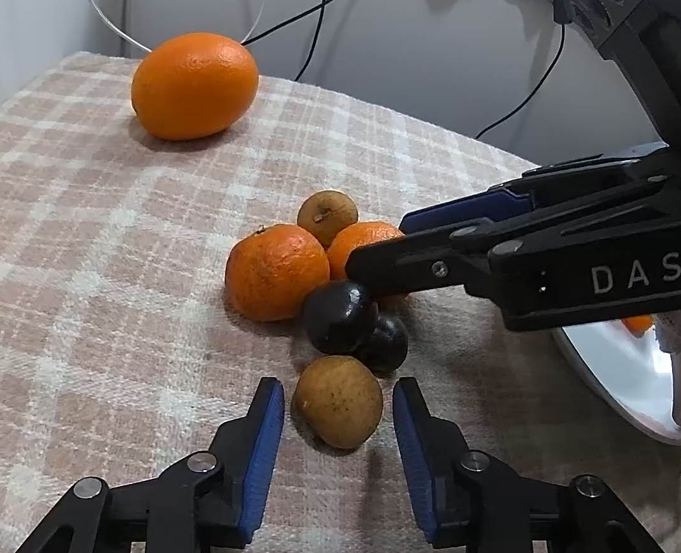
measured depth of the spot at (217,338) (centimetres)	13.5
measured depth of the spot at (480,263) (centimetres)	9.7
distance camera to the spot at (147,263) (centimetres)	14.6
the spot at (211,492) depth estimate (centimetres)	7.0
d(the spot at (147,263), the spot at (480,263)) (centimetres)	12.6
the spot at (140,431) distance from viewpoint (centimetres)	10.4
